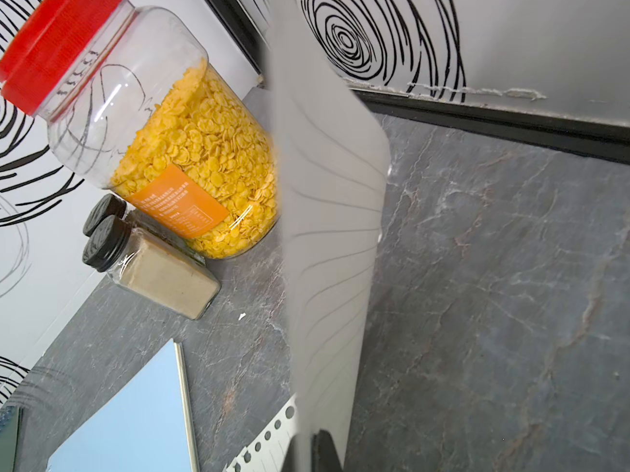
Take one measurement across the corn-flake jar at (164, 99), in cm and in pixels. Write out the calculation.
Real span ≈ 12.4 cm
Endpoints: (106, 188), (200, 45)
Apparent span = √((200 − 106)² + (188 − 45)²) = 171 px
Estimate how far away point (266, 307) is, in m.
0.269
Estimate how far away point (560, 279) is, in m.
0.158
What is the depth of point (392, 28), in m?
0.299
